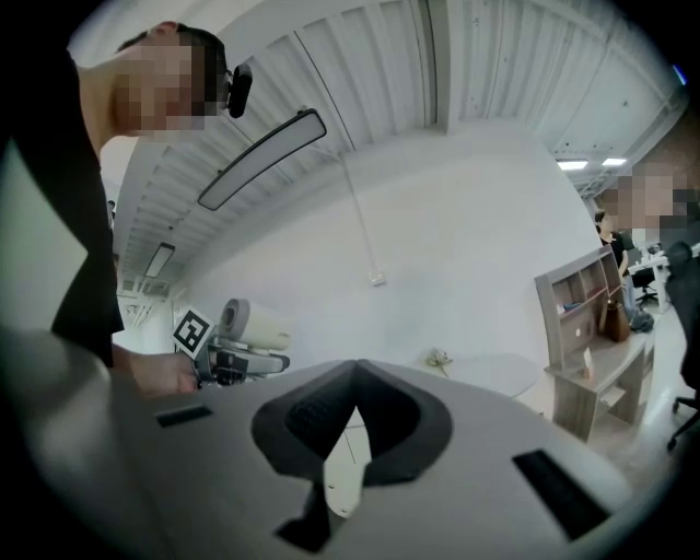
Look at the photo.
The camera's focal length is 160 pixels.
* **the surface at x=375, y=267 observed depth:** 113 cm
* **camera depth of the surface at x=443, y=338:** 91 cm
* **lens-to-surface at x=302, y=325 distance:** 124 cm
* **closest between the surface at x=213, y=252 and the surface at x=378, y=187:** the surface at x=378, y=187
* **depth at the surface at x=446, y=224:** 101 cm
